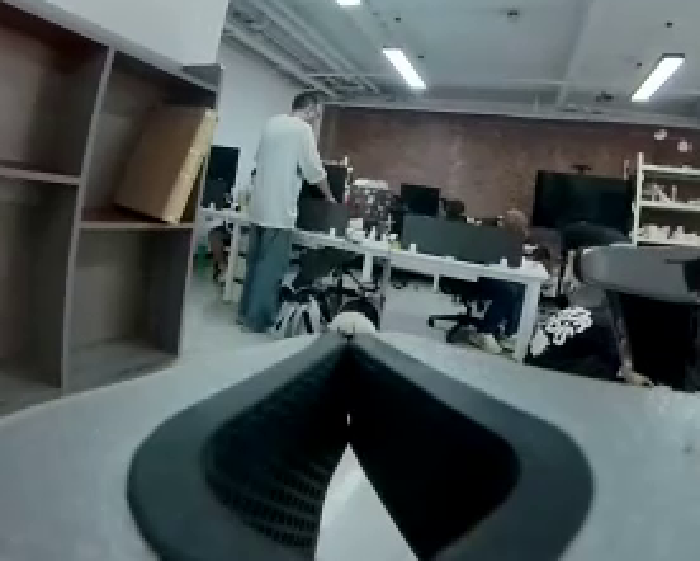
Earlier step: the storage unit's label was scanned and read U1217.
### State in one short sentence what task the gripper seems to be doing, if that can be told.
The gripper isn't clearly handling anything, so it may just be moving through the office or getting into position.

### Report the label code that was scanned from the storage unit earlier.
U1217

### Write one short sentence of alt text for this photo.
A gripper's view of an office with a brick wall, where someone in a pale shirt stands at a long desk.

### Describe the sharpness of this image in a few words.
Soft and somewhat blurry

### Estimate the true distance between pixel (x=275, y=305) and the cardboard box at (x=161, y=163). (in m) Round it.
about 2.3m

